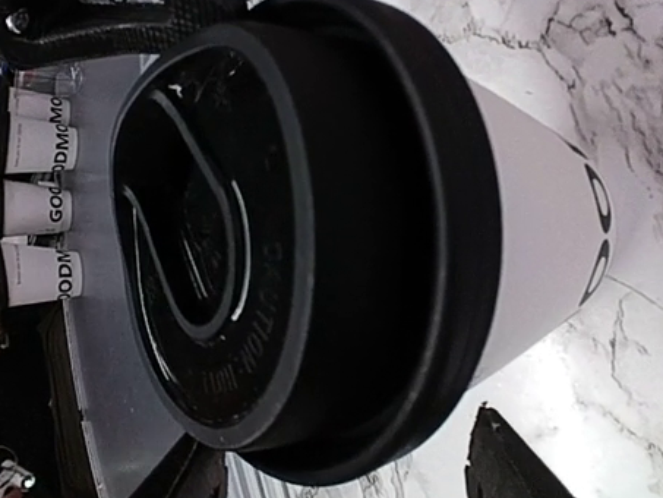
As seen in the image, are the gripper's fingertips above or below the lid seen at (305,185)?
Below.
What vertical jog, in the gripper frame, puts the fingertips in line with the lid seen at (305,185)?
6.2 centimeters up.
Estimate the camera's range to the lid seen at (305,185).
~5.8 centimeters.
